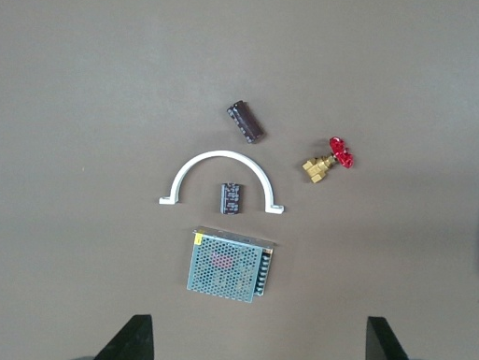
Let me know the depth of the red valve at column 342, row 153.
Approx. 0.531 m.
Which side would I find the red valve at column 342, row 153 on relative to my fingers, left or right?
Right.
In the image seen by the wrist camera, must the arm shift upward or downward to aim at the red valve at column 342, row 153?
Up.
